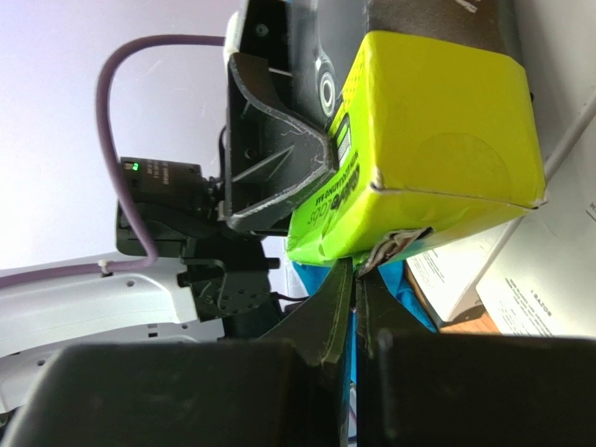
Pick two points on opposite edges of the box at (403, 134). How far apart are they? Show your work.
Actual span: about 6.2 cm
Edge pixels: (328, 134), (535, 134)
Span in pixels = 535 - 328 = 207 px
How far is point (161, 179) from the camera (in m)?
0.268
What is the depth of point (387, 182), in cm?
9.9
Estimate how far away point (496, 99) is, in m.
0.111
